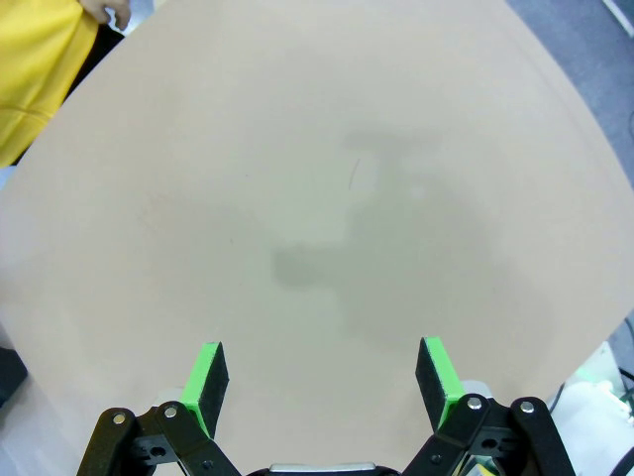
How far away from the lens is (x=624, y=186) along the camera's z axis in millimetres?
288

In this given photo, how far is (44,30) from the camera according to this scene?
0.332 meters

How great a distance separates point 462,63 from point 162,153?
29.5 centimetres

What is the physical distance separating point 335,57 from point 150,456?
1.055 feet

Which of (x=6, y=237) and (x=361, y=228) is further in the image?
(x=6, y=237)

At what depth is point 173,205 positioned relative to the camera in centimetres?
31.5

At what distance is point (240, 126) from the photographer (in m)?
0.306

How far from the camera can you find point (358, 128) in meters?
0.301

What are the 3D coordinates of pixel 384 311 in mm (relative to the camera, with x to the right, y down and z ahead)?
(60, 59, 312)

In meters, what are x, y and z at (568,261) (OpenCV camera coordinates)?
(0.250, 0.016, 0.299)

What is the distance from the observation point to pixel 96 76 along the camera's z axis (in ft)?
1.017

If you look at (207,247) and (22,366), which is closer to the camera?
(207,247)

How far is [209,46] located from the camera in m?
0.301

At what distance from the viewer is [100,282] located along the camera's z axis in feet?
1.066

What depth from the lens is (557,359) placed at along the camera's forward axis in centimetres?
30.7

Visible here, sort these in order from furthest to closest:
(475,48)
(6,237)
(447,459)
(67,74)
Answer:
(67,74) > (6,237) > (475,48) > (447,459)

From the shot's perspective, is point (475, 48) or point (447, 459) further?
point (475, 48)

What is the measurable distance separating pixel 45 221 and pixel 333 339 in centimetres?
34.1

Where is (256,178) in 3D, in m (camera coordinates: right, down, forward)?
(-0.054, -0.059, 0.309)

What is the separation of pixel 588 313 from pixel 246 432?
38.1 cm

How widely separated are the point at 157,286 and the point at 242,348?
0.101m

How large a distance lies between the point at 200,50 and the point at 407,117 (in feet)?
0.681

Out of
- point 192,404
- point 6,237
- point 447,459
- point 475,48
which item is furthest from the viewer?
point 6,237
